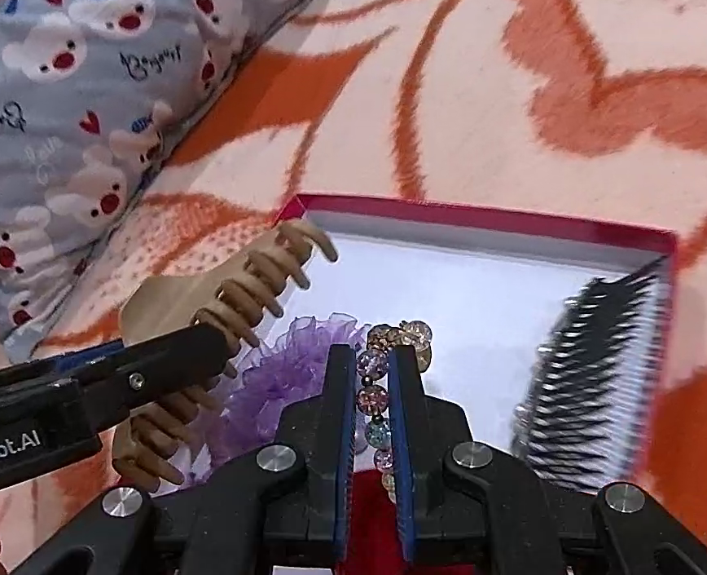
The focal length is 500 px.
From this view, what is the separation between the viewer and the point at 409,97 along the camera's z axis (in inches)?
13.27

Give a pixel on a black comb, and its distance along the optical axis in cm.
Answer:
(593, 372), 17.2 cm

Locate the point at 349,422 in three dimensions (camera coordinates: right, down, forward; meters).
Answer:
(-0.001, 0.025, 0.091)

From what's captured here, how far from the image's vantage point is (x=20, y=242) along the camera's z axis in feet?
1.146

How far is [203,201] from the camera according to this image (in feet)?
1.232

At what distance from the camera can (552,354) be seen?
0.189 m

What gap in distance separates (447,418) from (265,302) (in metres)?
0.106

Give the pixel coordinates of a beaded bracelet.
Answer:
[377, 404]

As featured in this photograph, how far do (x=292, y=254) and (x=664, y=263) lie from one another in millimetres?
154

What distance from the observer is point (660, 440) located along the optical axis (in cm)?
16.9

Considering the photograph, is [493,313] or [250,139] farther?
[250,139]

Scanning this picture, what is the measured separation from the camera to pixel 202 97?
44.0 centimetres

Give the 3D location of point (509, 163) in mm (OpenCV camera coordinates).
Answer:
(90, -70, 274)

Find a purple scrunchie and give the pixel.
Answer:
[275, 380]

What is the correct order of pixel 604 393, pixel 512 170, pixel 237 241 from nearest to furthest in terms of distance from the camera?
1. pixel 604 393
2. pixel 512 170
3. pixel 237 241

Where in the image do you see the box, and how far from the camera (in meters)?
[487,218], 0.234 meters

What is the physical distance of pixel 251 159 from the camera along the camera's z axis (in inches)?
15.10

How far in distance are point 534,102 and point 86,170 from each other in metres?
0.345

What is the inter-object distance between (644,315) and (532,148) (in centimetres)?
13.5

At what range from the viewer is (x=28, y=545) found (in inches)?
10.08

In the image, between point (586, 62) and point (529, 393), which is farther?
point (586, 62)
